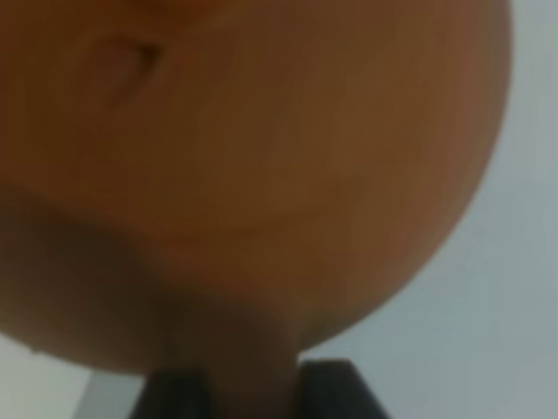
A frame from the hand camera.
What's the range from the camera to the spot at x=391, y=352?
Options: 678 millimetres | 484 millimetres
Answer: 484 millimetres
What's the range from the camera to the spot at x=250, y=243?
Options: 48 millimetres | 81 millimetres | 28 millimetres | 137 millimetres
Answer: 137 millimetres
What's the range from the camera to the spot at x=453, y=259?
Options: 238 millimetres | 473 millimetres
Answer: 473 millimetres
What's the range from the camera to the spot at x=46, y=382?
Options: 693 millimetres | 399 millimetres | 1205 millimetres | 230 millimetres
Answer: 399 millimetres
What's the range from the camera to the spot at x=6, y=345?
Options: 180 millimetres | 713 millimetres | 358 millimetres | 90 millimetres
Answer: 358 millimetres
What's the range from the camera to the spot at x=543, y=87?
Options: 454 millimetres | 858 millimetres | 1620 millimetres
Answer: 454 millimetres
